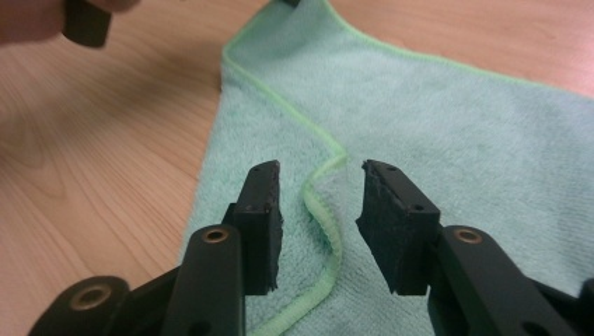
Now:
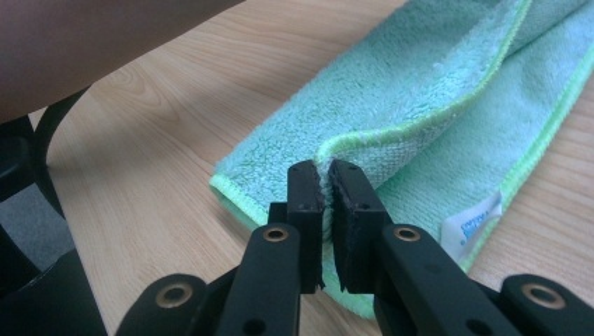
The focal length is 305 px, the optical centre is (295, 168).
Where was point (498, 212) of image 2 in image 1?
out of view
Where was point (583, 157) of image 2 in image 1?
hidden
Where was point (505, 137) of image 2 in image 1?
hidden
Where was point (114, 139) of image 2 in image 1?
out of view
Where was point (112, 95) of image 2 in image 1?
out of view
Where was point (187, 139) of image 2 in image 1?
[71, 231]
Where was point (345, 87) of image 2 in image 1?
hidden
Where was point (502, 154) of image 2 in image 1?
hidden
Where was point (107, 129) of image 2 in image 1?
out of view
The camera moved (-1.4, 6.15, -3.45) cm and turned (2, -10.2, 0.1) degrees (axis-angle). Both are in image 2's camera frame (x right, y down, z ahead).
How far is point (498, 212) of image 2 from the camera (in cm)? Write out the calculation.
Match in image 1: out of view, so can't triangulate
Estimated depth: about 10.8 cm
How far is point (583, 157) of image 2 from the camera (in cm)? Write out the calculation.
Match in image 1: hidden, so can't triangulate
Estimated depth: about 12.9 cm
